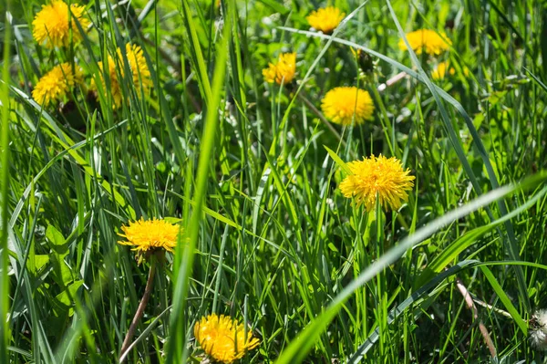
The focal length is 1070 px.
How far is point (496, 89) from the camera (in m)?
0.829
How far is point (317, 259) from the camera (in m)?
0.639
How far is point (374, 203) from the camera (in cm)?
62.1
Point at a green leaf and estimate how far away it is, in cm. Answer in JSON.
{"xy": [505, 299], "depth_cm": 57.6}
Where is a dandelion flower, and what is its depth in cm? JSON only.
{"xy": [377, 182], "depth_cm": 61.5}
